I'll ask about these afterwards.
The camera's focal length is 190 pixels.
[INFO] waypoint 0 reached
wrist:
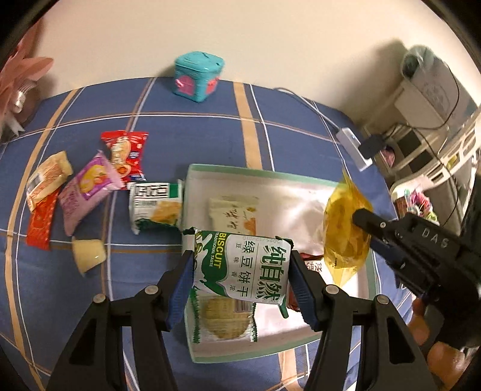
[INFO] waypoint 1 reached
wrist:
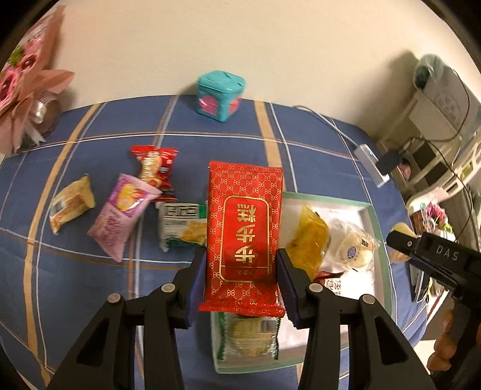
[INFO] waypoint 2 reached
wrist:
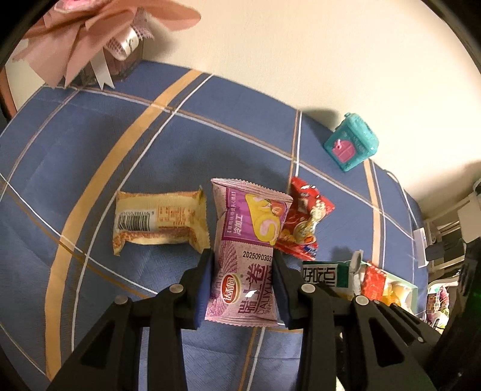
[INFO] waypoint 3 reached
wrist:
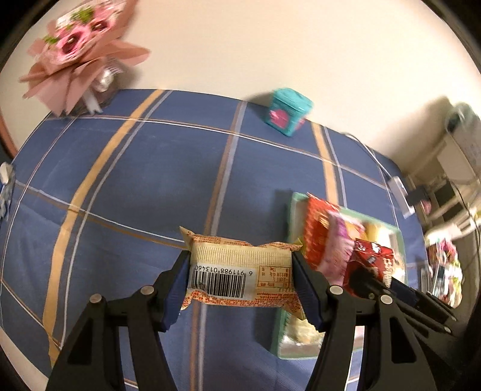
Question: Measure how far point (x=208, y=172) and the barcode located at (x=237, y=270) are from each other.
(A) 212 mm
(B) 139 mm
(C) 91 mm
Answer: (A) 212 mm

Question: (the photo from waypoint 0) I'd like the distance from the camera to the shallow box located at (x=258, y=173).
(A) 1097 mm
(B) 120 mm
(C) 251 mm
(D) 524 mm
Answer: (C) 251 mm

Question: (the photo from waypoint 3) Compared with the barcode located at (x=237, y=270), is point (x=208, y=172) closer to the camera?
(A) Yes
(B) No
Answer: (B) No

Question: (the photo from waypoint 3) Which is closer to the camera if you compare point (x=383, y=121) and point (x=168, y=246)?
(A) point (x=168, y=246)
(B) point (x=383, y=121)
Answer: (A) point (x=168, y=246)

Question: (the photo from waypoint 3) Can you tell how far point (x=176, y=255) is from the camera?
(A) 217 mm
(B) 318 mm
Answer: (A) 217 mm

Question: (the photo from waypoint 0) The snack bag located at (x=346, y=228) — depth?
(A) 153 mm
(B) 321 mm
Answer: (A) 153 mm

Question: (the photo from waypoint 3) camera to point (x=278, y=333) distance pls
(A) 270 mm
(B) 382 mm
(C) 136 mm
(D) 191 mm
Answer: (D) 191 mm

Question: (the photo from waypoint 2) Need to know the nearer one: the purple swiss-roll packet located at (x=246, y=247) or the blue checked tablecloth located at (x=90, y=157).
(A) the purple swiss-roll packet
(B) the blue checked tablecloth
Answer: (A) the purple swiss-roll packet

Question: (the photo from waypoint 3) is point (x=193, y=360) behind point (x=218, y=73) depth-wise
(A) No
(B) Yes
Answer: (A) No

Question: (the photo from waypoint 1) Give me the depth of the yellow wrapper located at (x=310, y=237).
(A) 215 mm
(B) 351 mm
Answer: (A) 215 mm

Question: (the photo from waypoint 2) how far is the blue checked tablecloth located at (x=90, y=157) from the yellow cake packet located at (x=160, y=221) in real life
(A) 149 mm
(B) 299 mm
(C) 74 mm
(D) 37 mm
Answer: (A) 149 mm

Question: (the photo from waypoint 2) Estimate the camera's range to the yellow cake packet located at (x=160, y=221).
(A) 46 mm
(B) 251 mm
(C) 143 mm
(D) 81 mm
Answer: (C) 143 mm

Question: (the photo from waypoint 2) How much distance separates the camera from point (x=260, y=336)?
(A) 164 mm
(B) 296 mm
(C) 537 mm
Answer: (A) 164 mm

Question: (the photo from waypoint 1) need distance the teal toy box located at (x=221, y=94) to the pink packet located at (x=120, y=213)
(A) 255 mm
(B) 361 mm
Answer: (A) 255 mm

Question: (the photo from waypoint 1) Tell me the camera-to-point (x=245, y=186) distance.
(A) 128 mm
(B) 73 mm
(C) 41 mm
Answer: (A) 128 mm

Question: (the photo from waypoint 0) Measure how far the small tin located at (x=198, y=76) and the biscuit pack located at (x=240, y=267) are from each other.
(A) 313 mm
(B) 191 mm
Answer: (A) 313 mm

